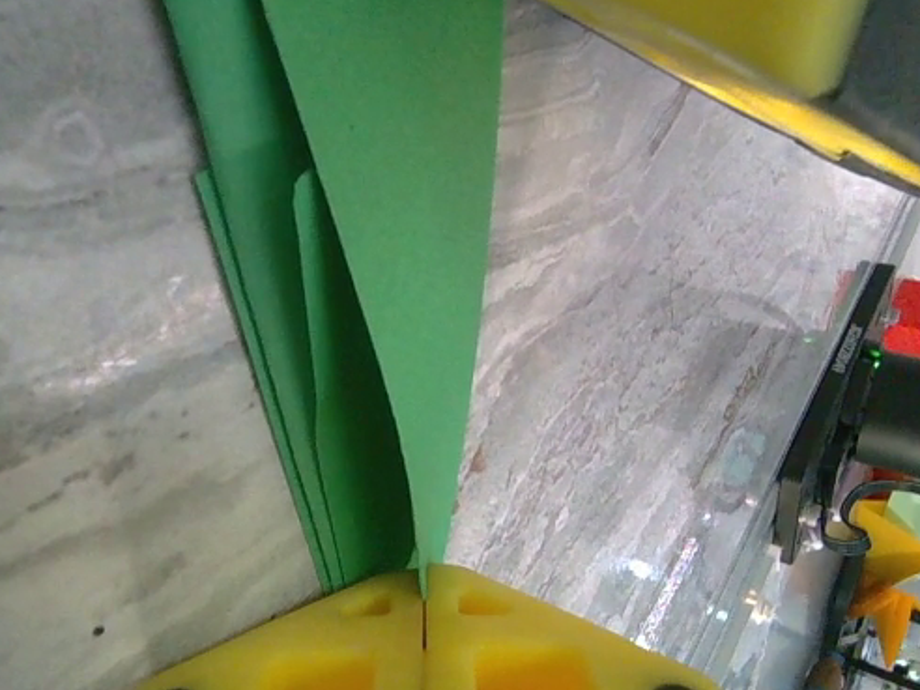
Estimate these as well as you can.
Fingertips to the green sheet near (337, 34): how far (centimetres)? No need to be exact.
Around 7cm, I'd say.
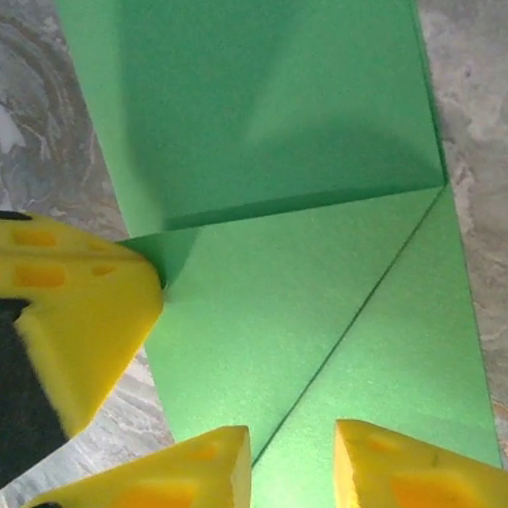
Fingertips to the green sheet near (252, 69): how far (centimetres)? No need to be exact.
Around 7cm, I'd say.
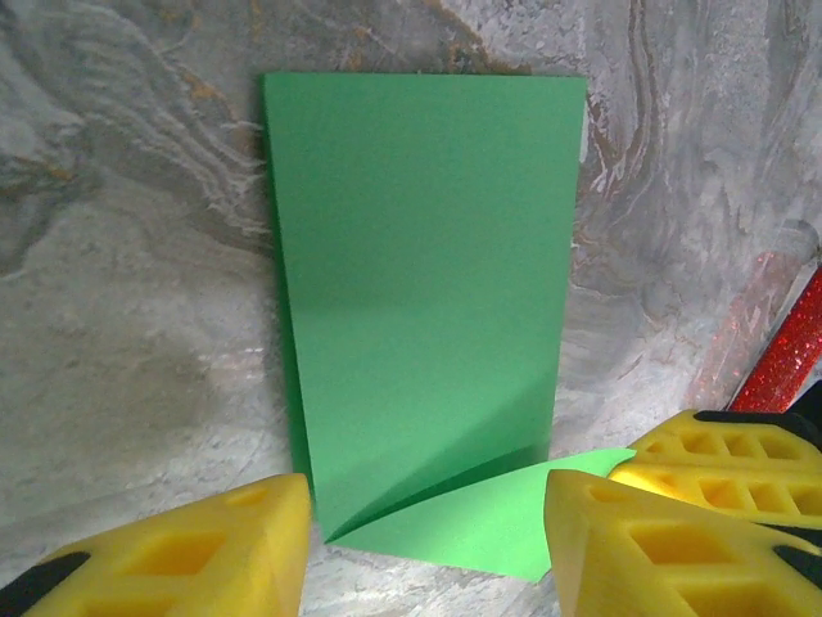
Fingertips to the green sheet near (427, 187): how far (centimetres)? No need to be exact.
Around 6cm, I'd say.
